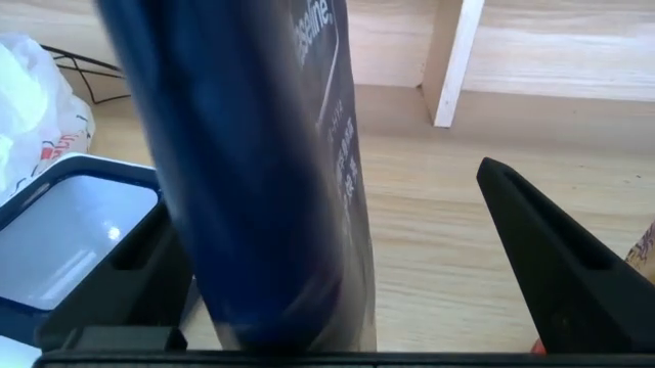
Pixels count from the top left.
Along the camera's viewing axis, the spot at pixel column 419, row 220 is 25.4 centimeters out.
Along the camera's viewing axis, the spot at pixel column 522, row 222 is 9.4 centimeters out.
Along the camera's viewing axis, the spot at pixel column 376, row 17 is 39.2 centimeters out.
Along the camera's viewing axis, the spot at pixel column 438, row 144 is 33.5 centimeters out.
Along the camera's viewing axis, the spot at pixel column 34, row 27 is 45.6 centimeters out.
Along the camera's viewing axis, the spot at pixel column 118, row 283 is 7.1 centimeters out.
